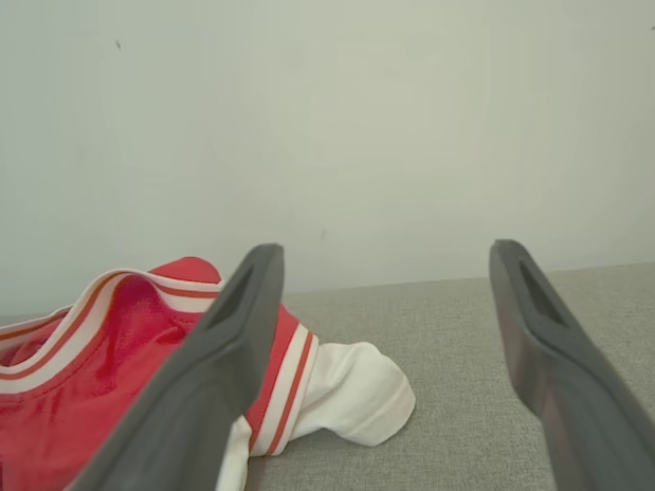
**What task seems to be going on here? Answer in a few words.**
Handling or folding clothing

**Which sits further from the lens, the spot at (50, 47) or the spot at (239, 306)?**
spot at (50, 47)

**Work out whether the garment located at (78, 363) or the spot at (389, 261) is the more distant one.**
spot at (389, 261)

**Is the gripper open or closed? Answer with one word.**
Open

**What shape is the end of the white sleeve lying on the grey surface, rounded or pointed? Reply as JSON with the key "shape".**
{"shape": "rounded"}

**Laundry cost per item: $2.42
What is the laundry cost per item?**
The laundry cost per item is $2.42.

